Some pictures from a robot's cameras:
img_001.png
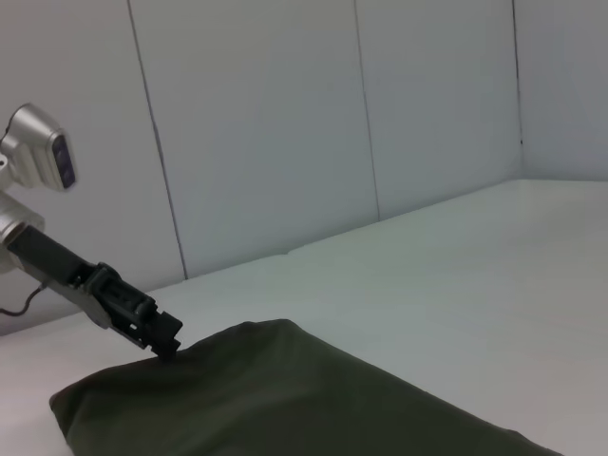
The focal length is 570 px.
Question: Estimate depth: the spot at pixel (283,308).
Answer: ~680 mm

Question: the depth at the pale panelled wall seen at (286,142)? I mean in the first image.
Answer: ~951 mm

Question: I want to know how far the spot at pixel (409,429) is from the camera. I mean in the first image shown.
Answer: ~395 mm

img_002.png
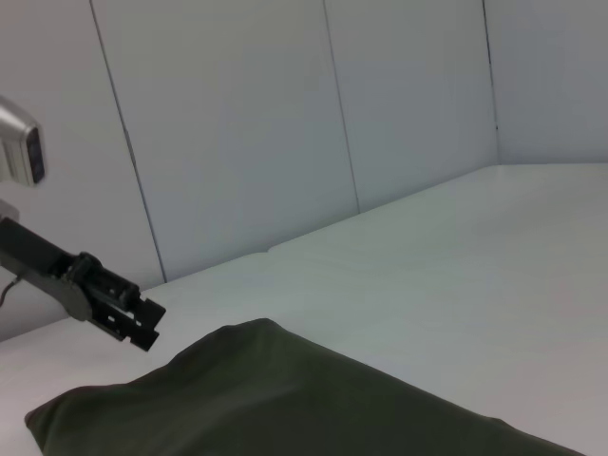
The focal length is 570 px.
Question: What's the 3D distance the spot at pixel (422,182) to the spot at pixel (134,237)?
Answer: ~575 mm

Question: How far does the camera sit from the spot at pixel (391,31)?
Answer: ~1057 mm

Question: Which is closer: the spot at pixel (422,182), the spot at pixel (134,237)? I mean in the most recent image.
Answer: The spot at pixel (134,237)

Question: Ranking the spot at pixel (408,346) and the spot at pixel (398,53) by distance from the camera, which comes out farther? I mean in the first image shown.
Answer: The spot at pixel (398,53)

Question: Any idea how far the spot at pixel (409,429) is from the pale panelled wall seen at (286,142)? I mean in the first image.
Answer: ~632 mm

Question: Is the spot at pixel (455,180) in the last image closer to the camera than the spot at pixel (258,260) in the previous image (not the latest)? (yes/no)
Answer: No

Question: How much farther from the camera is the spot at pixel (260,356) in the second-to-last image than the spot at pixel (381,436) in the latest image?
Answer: 139 mm

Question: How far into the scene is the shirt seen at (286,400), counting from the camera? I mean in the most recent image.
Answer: ~442 mm

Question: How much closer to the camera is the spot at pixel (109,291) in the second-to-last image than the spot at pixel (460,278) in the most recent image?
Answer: 127 mm

